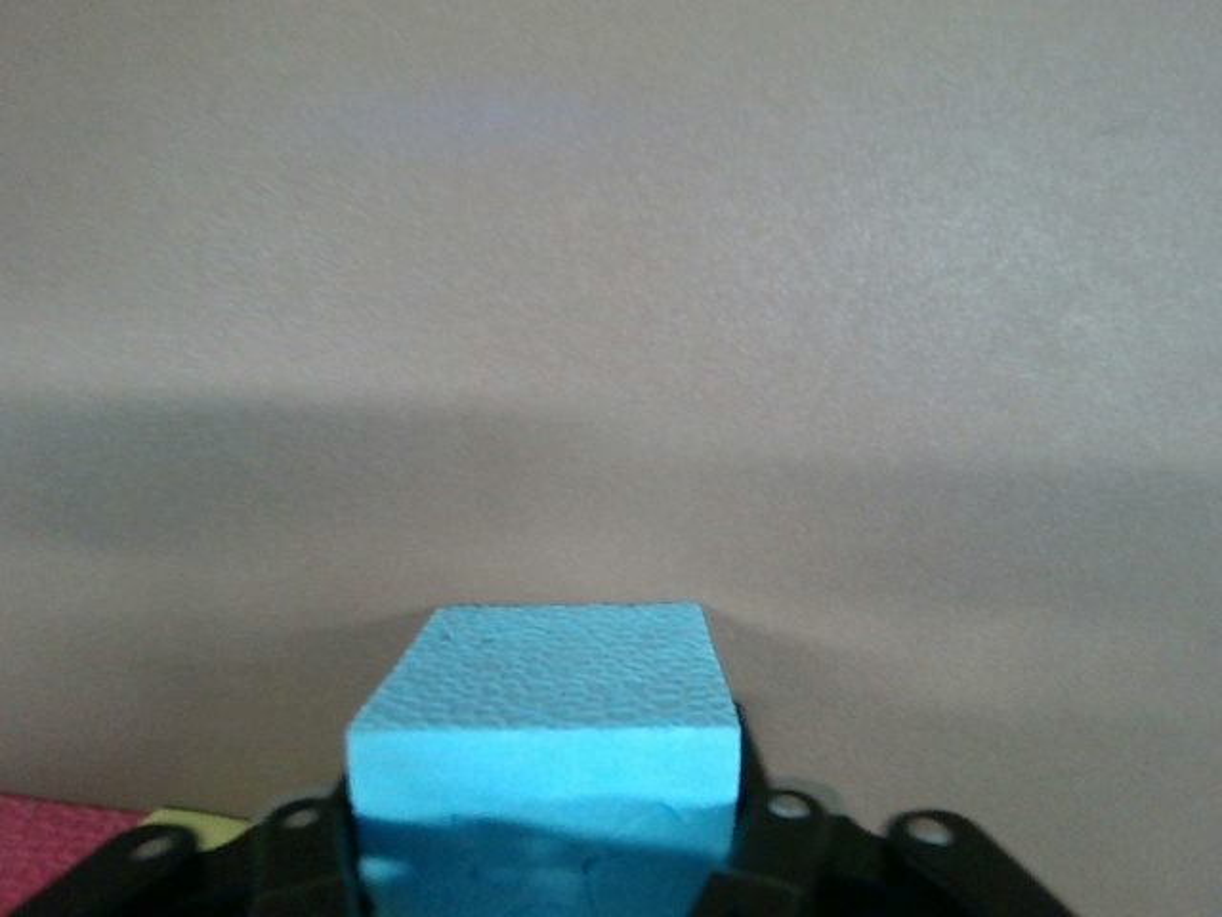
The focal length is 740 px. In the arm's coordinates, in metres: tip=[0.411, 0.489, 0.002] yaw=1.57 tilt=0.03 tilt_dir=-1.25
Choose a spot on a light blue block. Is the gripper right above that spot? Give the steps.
Light blue block: at (545, 753)
Where the gripper would land: (566, 730)
Error right in the picture ~ 0.001 m
Error up in the picture ~ 0.023 m, ignoring height (the point only appears below the landing spot because of the viewpoint)
Picture right, in the arm's axes = (cos(yaw), sin(yaw)) = (cos(1.57), sin(1.57)) = (0.001, 1.000)
Picture up, in the arm's axes = (-sin(yaw), cos(yaw)) = (-1.000, 0.001)
Move = error right * picture right + error up * picture up = 0.001 * (0.001, 1.000) + 0.023 * (-1.000, 0.001) = (-0.023, 0.001) m
Target = tip + move = (0.411, 0.489) + (-0.023, 0.001) = (0.388, 0.490) m
Distance to move = sqrt((-0.023)**2 + 0.001**2) = 0.023 m
Lined up (within 0.02 m)? 0.023 >= 0.02, so no
